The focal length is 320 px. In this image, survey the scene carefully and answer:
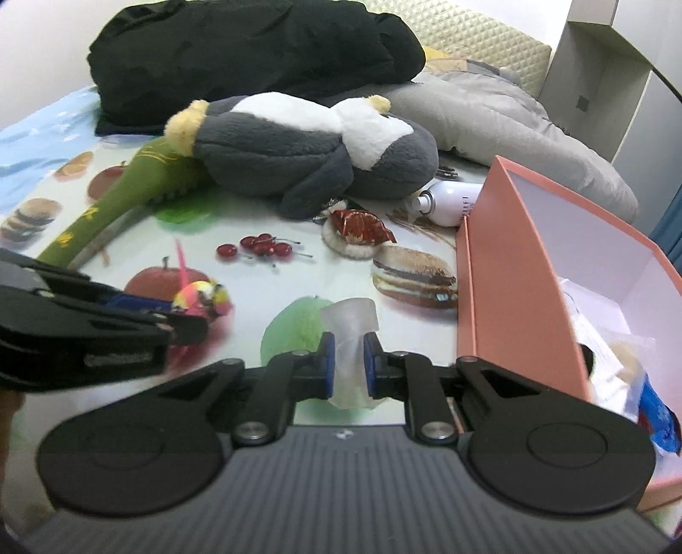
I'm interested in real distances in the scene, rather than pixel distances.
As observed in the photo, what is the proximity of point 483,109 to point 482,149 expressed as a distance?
0.080m

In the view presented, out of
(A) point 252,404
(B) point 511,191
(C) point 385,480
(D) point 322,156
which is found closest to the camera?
(C) point 385,480

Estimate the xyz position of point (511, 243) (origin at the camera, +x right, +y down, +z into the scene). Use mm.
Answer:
(125, -16, 216)

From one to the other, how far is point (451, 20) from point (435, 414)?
1940mm

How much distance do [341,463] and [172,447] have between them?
0.105 feet

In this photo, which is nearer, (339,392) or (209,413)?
(209,413)

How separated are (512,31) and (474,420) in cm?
201.9

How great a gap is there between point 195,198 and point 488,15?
1.936 meters

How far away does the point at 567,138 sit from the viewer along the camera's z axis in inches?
34.96

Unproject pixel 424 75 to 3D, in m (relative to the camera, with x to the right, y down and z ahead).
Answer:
(0.218, -0.528, 0.756)

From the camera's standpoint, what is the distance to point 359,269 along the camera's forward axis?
0.987 ft

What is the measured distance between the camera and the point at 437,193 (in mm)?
370

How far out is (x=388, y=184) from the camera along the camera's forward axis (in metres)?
0.353

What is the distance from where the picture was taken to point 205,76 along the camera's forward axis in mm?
393

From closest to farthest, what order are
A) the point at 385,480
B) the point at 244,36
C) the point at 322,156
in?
the point at 385,480
the point at 322,156
the point at 244,36

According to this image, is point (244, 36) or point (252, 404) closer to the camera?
point (252, 404)

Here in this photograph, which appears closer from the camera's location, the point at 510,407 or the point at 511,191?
the point at 510,407

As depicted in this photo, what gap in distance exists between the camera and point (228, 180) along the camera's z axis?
0.293m

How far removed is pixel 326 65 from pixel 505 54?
5.175ft

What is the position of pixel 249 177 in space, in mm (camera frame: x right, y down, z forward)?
(-94, -85, 290)

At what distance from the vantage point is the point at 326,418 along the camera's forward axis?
18.5 centimetres

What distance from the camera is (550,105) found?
4.832 ft

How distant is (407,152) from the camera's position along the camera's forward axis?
0.331 meters
